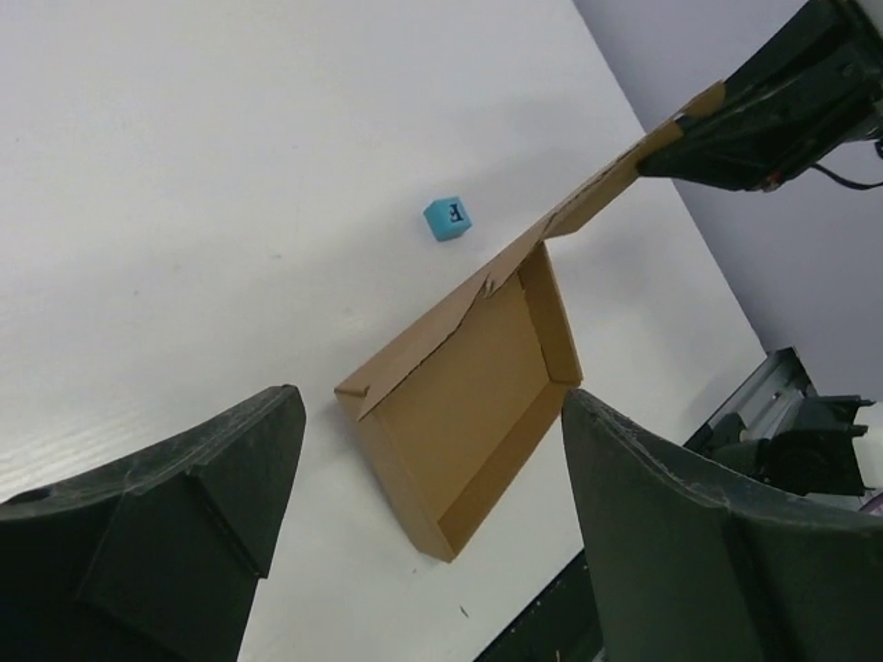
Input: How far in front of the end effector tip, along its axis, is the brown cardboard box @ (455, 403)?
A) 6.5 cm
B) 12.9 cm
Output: B) 12.9 cm
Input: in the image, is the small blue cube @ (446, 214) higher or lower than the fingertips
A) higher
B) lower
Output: A) higher
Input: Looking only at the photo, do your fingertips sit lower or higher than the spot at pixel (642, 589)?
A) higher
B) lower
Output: A) higher
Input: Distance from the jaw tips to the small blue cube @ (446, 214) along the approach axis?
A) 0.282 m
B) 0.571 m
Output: A) 0.282 m
